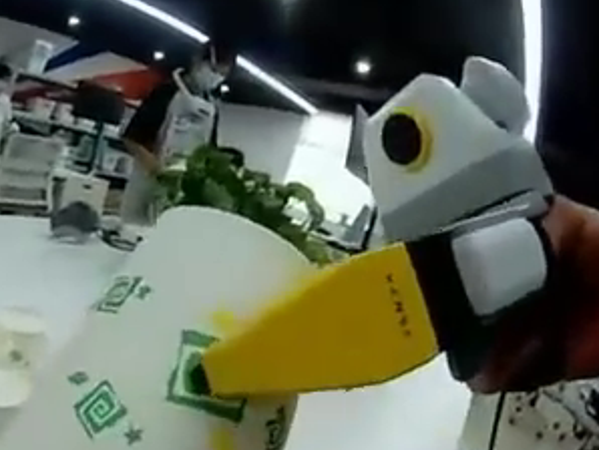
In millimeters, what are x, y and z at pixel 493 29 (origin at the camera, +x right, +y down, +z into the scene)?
(1822, -1839, 3291)

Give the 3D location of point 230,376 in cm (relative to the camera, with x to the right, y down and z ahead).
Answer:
(-1.3, 2.8, 7.5)

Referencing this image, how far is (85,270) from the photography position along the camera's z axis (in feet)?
2.51

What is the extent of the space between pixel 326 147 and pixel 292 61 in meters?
1.42

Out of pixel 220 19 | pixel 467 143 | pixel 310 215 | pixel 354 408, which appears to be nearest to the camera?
pixel 467 143

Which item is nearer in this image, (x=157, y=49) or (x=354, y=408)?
(x=354, y=408)

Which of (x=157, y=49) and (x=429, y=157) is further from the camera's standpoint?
(x=157, y=49)

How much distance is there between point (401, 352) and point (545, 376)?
5.34 inches

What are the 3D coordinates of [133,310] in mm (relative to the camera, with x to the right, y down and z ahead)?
(-35, 18, 85)

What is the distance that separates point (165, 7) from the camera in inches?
161.05

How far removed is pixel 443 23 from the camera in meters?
3.54

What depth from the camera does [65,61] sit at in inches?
187.89

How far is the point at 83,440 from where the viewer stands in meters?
0.06

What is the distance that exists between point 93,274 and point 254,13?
13.741 feet

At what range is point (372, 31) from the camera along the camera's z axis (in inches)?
161.18

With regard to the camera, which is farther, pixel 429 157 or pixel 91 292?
pixel 91 292

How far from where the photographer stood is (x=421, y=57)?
168.31 inches

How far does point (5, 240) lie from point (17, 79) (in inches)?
181.56

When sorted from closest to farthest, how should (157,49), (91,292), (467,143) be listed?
(467,143)
(91,292)
(157,49)

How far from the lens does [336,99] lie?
5892 millimetres

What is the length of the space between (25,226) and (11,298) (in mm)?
552

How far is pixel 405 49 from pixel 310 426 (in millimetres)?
4494

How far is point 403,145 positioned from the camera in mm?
184
